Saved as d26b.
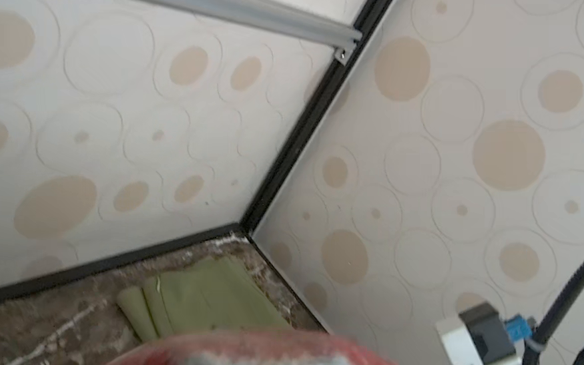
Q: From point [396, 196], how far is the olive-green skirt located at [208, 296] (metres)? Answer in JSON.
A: {"result_m": 0.356}
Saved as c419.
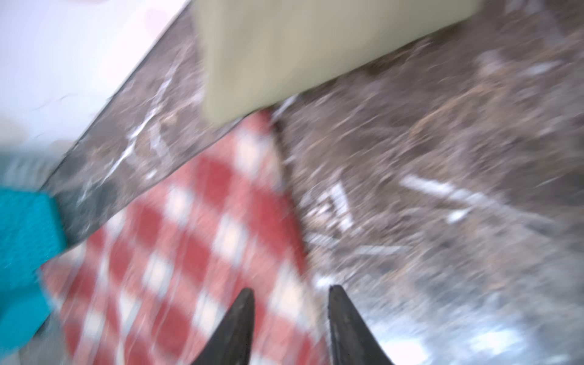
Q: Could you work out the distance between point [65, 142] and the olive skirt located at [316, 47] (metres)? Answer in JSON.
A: {"result_m": 0.561}
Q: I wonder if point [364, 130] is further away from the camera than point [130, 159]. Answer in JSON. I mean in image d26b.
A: {"result": true}
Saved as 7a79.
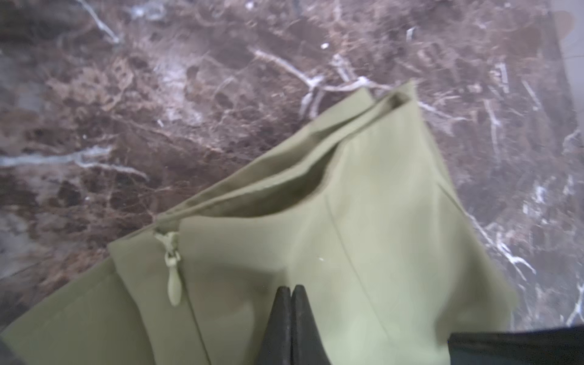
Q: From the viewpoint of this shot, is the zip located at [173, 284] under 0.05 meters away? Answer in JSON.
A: {"result": false}
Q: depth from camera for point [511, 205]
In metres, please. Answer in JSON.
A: {"result_m": 0.231}
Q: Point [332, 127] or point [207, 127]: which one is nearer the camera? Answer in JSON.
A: {"result": "point [207, 127]"}
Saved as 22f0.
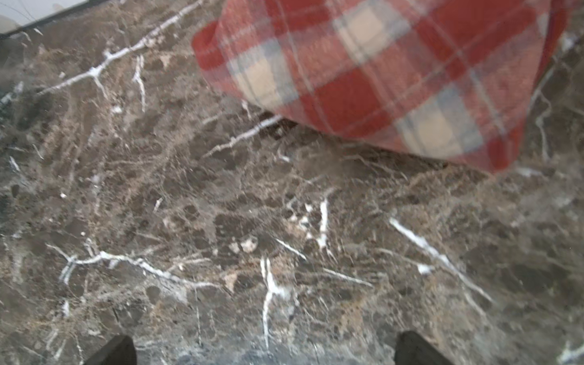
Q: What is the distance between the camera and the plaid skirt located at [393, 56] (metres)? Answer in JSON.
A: {"result_m": 0.207}
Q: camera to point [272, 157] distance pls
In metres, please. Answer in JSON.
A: {"result_m": 0.257}
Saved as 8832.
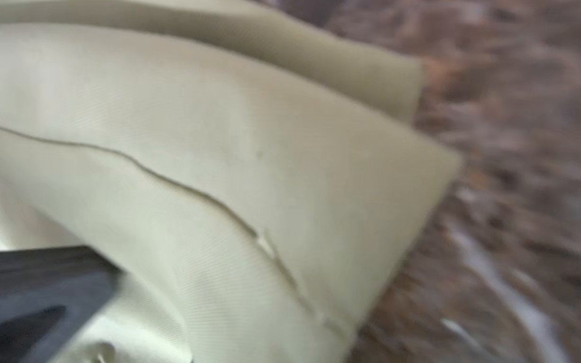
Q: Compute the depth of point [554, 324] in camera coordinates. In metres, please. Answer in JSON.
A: {"result_m": 0.062}
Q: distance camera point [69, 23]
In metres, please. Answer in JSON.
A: {"result_m": 0.084}
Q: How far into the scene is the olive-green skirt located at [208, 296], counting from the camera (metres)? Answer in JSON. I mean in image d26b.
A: {"result_m": 0.711}
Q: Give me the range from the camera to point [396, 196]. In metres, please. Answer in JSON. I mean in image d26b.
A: {"result_m": 0.790}
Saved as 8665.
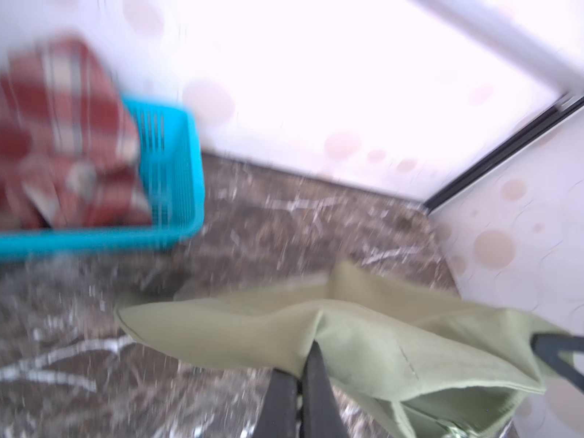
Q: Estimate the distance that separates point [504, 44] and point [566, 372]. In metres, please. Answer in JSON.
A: {"result_m": 0.510}
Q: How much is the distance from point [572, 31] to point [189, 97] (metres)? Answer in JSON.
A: {"result_m": 0.746}
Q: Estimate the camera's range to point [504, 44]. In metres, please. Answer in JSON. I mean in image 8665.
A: {"result_m": 0.438}
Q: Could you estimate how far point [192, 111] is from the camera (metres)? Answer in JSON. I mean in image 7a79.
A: {"result_m": 0.107}
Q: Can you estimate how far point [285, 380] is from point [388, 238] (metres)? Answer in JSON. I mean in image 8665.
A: {"result_m": 0.649}
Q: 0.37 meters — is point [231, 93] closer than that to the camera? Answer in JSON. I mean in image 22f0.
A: {"result": true}
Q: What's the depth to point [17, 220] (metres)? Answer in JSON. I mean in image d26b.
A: {"result_m": 0.579}
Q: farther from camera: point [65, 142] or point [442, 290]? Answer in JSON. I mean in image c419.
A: {"result": "point [65, 142]"}
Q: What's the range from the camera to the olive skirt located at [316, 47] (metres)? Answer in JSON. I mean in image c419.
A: {"result_m": 0.162}
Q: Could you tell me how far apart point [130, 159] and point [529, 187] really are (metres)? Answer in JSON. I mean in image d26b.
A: {"result_m": 0.583}
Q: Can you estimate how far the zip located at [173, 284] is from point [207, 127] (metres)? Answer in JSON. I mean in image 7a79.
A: {"result_m": 0.073}
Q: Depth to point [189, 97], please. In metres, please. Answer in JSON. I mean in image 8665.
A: {"result_m": 0.509}
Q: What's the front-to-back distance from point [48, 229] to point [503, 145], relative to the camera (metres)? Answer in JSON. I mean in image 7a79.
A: {"result_m": 0.157}
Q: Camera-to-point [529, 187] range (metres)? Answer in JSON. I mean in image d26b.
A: {"result_m": 0.656}
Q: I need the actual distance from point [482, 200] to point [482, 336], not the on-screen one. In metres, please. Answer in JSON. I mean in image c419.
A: {"result_m": 0.087}
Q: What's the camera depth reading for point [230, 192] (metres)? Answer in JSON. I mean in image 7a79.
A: {"result_m": 0.106}
